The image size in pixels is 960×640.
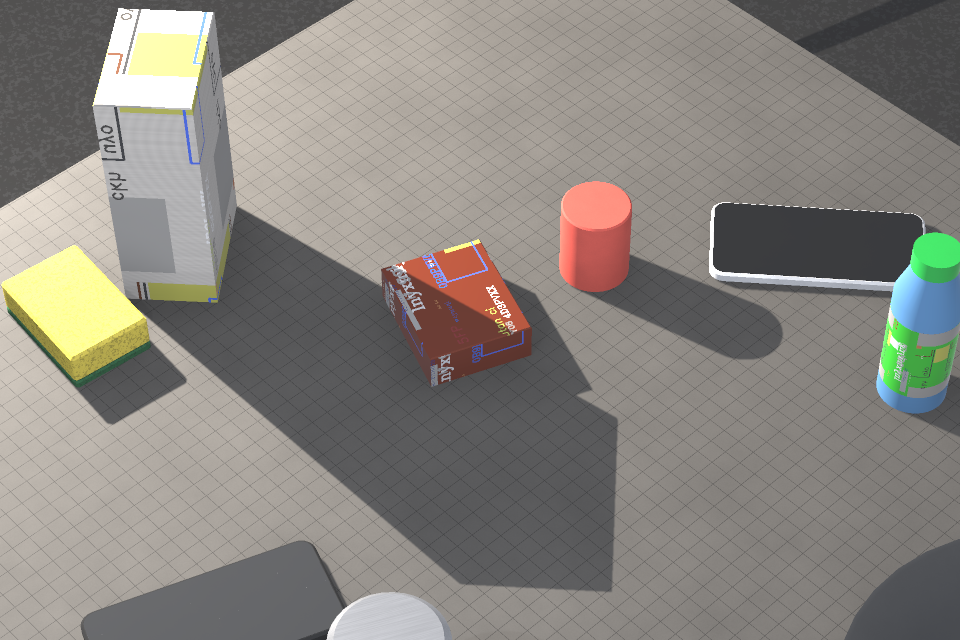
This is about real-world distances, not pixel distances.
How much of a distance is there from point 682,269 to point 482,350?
0.163m

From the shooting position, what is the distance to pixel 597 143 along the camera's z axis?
5.391 feet

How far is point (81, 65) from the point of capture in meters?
2.890

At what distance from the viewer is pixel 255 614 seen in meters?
1.360

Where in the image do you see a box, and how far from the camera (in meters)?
(456, 312), 1.496 meters

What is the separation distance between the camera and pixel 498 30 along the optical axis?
1727 mm

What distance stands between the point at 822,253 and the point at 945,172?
0.423 ft

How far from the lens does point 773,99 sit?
1.674m

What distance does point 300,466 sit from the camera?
1.446m

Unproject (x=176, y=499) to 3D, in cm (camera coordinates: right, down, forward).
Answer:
(-18.7, 11.0, 142.8)

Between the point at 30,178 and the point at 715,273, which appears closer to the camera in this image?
the point at 715,273

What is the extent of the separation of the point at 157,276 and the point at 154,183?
0.085 m

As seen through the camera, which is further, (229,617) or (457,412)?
(457,412)

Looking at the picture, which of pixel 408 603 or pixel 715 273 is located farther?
pixel 715 273

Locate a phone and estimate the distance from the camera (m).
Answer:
(231,603), 1.365 m

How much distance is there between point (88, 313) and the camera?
1.496 meters

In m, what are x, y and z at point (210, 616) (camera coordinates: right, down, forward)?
(-0.158, 0.174, 1.359)

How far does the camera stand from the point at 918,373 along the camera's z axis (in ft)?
4.736

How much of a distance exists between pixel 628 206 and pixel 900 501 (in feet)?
0.860
